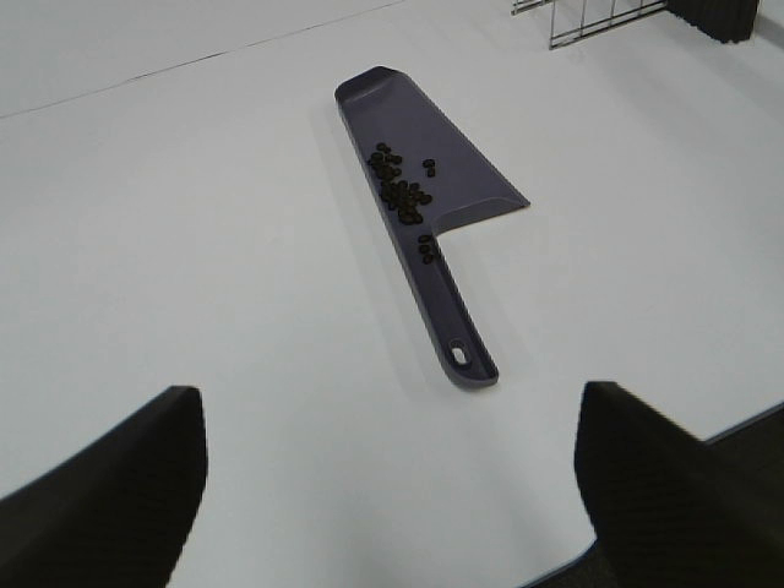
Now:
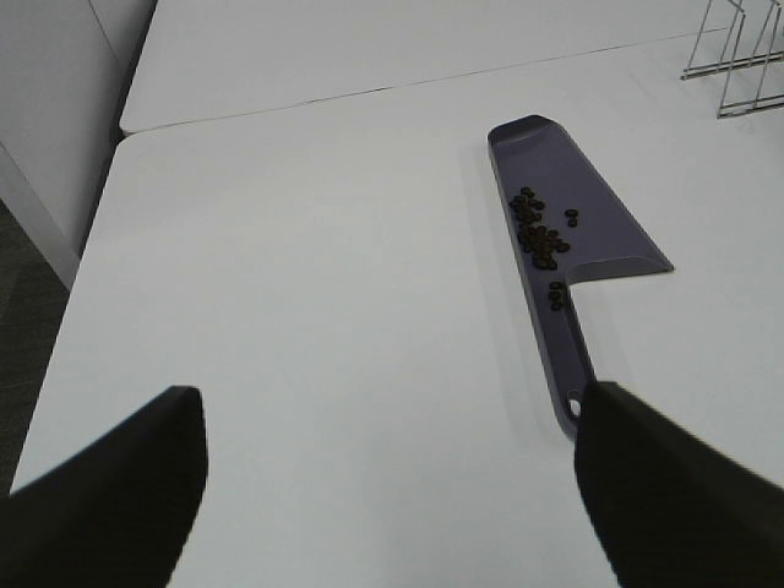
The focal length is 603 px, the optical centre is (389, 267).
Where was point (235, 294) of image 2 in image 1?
[87, 306]
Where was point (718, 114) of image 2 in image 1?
[550, 45]
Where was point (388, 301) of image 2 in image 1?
[260, 284]
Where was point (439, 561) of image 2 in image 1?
[350, 536]
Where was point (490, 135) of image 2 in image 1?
[337, 93]
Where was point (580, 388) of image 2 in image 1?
[460, 336]
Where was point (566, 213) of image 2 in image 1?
[424, 164]
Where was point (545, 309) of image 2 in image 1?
[417, 263]
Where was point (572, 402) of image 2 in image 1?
[455, 350]
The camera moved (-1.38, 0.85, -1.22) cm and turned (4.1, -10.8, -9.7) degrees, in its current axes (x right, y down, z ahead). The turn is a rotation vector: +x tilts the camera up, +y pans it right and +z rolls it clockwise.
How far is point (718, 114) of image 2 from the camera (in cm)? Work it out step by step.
Match in image 1: (550, 45)
Lens distortion: small
Corrected for the turn = (550, 45) rotated by (-4.1, 10.8, 9.7) degrees = (709, 119)
Shift in x = 709 - 718 = -9 px, too small to triangulate
Depth: about 57.1 cm
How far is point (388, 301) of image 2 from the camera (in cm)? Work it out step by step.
Match in image 1: (260, 284)
Lens distortion: small
Corrected for the turn = (260, 284) rotated by (-4.1, 10.8, 9.7) degrees = (370, 314)
Shift in x = 370 - 388 = -18 px
Pixels from centre = 370 - 389 = -19 px
Depth = (focal length * move right - pixels from centre * move ahead) / shift = (603 * (-1.38) - (-19) * (-1.22)) / (-18) = (-832.14 - 23.18) / (-18) = -855.32 / (-18) = 47.5 cm
